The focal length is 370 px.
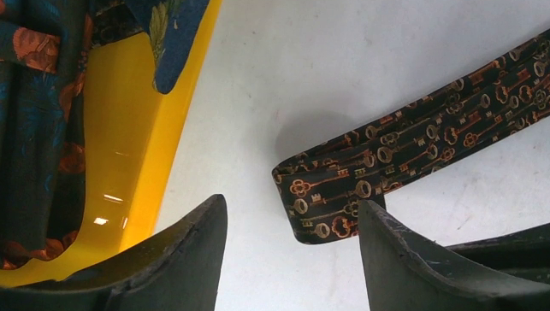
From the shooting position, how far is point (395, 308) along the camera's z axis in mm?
94

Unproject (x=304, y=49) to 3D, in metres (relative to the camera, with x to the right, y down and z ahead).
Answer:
(0.018, -0.064, 0.223)

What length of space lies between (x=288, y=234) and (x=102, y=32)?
15.8cm

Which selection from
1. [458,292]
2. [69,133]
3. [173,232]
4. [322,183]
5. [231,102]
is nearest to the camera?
[458,292]

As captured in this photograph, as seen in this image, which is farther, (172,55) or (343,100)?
(343,100)

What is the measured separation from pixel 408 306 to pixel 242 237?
16.2cm

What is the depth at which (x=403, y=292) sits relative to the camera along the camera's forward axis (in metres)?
0.09

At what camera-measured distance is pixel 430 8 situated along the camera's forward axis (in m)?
0.23

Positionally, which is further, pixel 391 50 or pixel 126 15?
pixel 391 50

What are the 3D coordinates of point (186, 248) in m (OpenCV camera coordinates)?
(-0.023, 0.025, 0.099)

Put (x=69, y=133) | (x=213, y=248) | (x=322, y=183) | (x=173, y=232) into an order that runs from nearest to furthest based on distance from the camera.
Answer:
(x=173, y=232) < (x=213, y=248) < (x=69, y=133) < (x=322, y=183)

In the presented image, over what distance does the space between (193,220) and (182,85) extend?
0.06m

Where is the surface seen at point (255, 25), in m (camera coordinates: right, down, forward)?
(-0.011, -0.076, 0.216)

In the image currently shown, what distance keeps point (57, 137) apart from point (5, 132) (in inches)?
0.70

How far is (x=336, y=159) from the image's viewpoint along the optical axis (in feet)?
0.69

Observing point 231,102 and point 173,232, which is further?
point 231,102

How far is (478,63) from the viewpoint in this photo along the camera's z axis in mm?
243

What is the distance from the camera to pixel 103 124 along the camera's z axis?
0.21 m

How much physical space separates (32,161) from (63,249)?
0.06 meters

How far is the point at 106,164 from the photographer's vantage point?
0.701 feet

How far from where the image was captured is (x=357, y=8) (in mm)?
225

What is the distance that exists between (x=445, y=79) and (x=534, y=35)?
0.244ft

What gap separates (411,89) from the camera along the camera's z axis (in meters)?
0.24
